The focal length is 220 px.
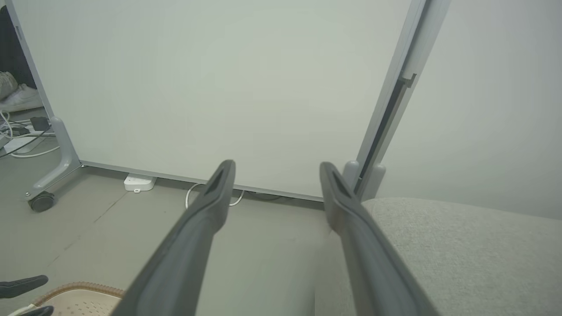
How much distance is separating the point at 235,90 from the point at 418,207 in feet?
1.56

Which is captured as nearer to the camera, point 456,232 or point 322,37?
point 456,232

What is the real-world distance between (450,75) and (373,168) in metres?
0.30

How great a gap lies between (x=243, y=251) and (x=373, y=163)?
0.46 metres

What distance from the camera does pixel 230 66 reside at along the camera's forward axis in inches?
20.86

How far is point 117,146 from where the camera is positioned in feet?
2.29

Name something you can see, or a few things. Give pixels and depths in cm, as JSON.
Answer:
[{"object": "caster", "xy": [41, 201], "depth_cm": 62.9}, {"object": "white power strip", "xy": [139, 182], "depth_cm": 76.0}]

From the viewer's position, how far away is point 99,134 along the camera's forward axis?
679 millimetres

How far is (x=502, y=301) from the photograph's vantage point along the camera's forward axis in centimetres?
20.0

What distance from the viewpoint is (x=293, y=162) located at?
2.173ft

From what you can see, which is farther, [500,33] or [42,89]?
[42,89]

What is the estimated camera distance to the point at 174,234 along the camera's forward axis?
0.07 meters

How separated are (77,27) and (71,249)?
22.91 inches

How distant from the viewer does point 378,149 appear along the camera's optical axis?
2.013 feet

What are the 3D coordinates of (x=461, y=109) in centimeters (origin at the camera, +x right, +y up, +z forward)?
(45.9, 11.9, 52.2)

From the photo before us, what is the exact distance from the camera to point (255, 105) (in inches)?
22.71

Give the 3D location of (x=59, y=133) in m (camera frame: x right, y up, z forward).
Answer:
(-0.722, 0.075, 0.679)

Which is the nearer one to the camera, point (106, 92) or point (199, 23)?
point (199, 23)
